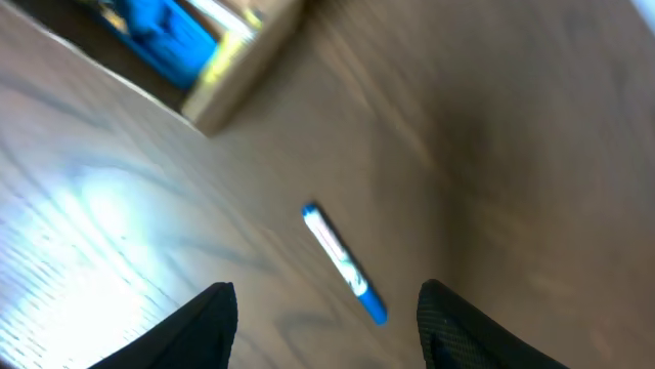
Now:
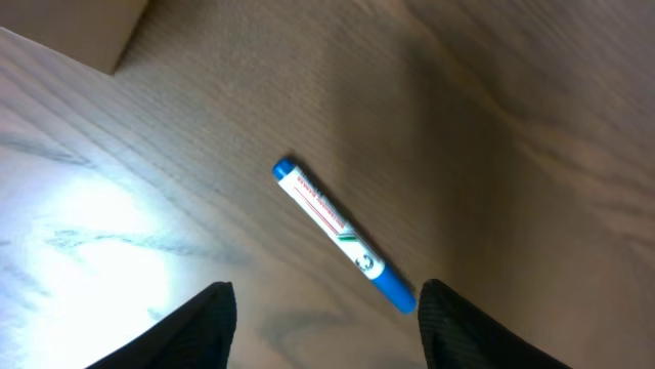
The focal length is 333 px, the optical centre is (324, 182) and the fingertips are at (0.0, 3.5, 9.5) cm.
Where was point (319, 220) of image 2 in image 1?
[327, 248]
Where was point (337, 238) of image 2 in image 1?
[338, 262]
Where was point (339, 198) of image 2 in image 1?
[342, 235]
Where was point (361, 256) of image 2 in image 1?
[353, 278]
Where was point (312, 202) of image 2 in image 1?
[324, 235]
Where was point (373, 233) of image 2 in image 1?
[362, 262]
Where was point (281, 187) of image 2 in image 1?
[305, 221]
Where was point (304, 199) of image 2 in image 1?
[319, 232]
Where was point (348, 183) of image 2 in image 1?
[350, 227]
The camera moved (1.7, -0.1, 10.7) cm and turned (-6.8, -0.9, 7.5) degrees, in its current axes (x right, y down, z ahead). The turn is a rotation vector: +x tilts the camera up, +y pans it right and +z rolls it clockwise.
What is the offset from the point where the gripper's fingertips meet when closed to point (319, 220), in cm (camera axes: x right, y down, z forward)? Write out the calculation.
In image 1: (327, 248)
Lens distortion: small
With the camera's turn undone = (327, 248) rotated by (6.8, 0.9, -7.5) degrees = (338, 207)
Shift in x = 338 − 319 = 19 px
Pixels from centre = 338 − 324 = 14 px
Depth = (focal length × move right − pixels from centre × move ahead) ÷ shift = (333 × 1.7 − 14 × 10.7) ÷ 19 = (566.1 − 149.8) ÷ 19 = 416.3 ÷ 19 = 21.9 cm
Right of the camera = (x − centre x) × depth ÷ focal length = (319 − 324) × 21.9 ÷ 333 = -0.3 cm
Down from the camera = (y − centre y) × depth ÷ focal length = (220 − 182) × 21.9 ÷ 333 = 2.5 cm
Offset = (right, down, depth) − fingertips = (-0.3, 2.5, 21.9) − (0.0, 3.5, 9.5) = (-0.3, -1.0, 12.4) cm
Between the fingers? no
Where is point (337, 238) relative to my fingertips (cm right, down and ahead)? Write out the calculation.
In image 1: (338, 262)
Lens distortion: small
With the camera's turn undone = (338, 262) rotated by (6.8, 0.9, -7.5) degrees = (350, 219)
Shift in y = 219 − 238 = -19 px
Pixels from centre = 219 − 182 = 37 px
Depth = (focal length × move down − pixels from centre × move ahead) ÷ shift = (333 × (-0.1) − 37 × 10.7) ÷ (-19) = (-33.3 − 395.9) ÷ (-19) = -429.2 ÷ (-19) = 22.6 cm
Right of the camera = (x − centre x) × depth ÷ focal length = (337 − 324) × 22.6 ÷ 333 = 0.9 cm
Down from the camera = (y − centre y) × depth ÷ focal length = (238 − 182) × 22.6 ÷ 333 = 3.8 cm
Offset = (right, down, depth) − fingertips = (0.9, 3.8, 22.6) − (0.0, 3.5, 9.5) = (0.9, 0.3, 13.1) cm
Between the fingers? no
